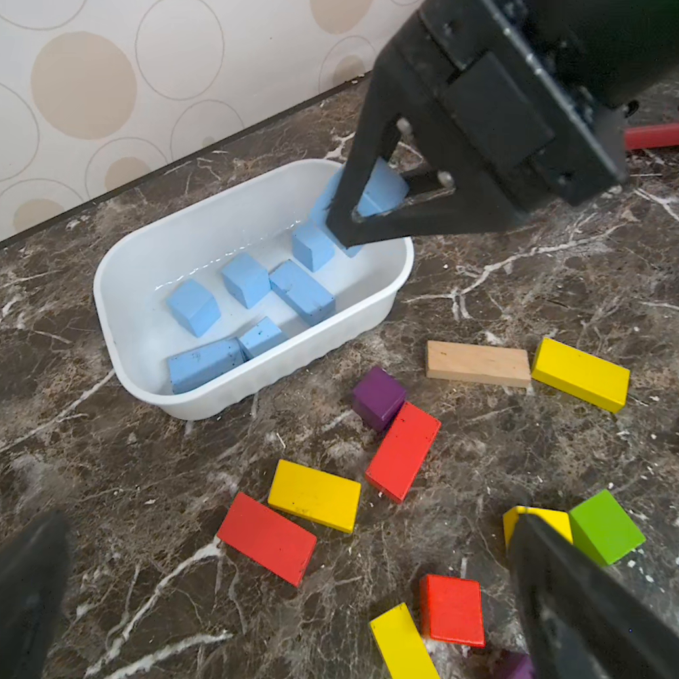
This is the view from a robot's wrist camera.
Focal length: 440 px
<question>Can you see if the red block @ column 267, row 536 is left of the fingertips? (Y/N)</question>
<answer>Y</answer>
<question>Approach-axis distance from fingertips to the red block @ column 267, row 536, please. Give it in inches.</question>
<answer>Around 4.9 inches</answer>
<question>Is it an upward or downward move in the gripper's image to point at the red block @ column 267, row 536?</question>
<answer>Down</answer>
